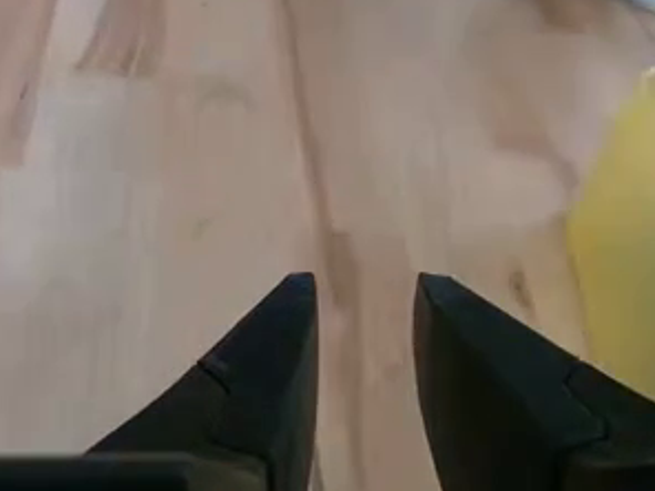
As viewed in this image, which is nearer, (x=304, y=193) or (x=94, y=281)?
(x=94, y=281)

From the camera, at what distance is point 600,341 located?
249 mm

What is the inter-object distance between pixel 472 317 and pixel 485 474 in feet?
0.061

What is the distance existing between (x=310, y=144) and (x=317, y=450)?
11.8 cm

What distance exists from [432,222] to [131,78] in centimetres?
12.7

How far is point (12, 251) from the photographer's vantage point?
8.45 inches

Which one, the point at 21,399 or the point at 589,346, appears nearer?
the point at 21,399

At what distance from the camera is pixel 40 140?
0.241m

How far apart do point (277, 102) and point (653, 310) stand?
0.509 feet

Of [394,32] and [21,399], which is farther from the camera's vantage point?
[394,32]

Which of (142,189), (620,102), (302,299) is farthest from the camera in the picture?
(620,102)

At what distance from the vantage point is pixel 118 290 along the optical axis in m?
0.217

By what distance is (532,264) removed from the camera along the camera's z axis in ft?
0.889

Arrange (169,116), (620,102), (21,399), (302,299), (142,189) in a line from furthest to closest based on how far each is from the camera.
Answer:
1. (620,102)
2. (169,116)
3. (142,189)
4. (21,399)
5. (302,299)

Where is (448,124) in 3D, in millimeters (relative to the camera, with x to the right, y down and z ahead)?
(51, -52, 305)

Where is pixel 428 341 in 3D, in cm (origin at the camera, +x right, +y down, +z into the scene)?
(1.3, 1.3, 9.8)

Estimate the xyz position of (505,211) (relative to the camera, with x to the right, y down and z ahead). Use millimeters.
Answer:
(70, -14, 283)

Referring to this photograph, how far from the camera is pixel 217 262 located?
23.3cm

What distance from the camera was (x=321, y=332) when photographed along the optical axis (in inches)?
8.99

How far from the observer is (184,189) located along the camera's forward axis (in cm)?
24.6

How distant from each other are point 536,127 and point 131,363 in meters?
0.208

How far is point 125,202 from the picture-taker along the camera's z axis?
0.776ft
